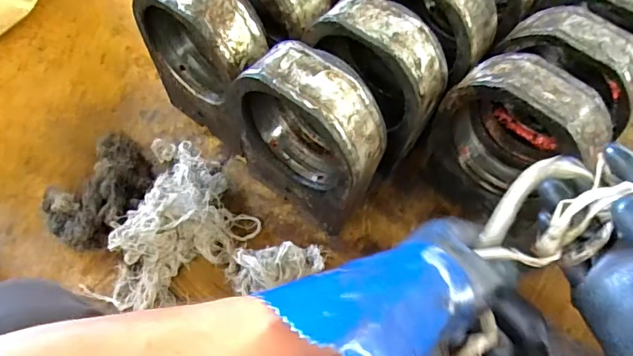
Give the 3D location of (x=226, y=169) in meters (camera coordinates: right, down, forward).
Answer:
(-0.172, -0.016, 0.893)

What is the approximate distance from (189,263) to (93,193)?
0.205m

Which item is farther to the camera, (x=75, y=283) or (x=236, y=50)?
(x=75, y=283)

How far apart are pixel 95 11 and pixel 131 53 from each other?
0.156 metres

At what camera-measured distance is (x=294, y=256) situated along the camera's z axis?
0.773 meters

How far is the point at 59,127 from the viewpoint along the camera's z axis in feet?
3.040

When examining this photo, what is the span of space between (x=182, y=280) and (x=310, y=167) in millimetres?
287

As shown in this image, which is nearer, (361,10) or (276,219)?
(361,10)

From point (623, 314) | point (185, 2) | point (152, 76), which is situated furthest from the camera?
point (152, 76)

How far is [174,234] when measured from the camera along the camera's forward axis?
750mm

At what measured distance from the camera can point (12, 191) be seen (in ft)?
2.787

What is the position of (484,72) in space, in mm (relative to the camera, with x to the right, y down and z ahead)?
(240, -151, 664)

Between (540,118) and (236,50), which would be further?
(236,50)

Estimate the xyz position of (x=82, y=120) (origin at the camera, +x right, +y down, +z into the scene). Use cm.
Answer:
(-47.1, -11.6, 93.6)

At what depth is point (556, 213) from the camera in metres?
0.338

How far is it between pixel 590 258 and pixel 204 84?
2.295 ft

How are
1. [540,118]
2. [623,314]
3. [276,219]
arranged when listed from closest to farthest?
[623,314] → [540,118] → [276,219]

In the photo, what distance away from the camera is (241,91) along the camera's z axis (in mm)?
671

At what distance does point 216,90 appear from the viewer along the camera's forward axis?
86.5 centimetres

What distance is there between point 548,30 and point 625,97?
144 millimetres

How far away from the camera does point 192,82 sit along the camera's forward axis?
0.849m

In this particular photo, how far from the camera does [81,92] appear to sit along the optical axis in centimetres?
96.2

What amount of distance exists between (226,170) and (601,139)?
61.8cm
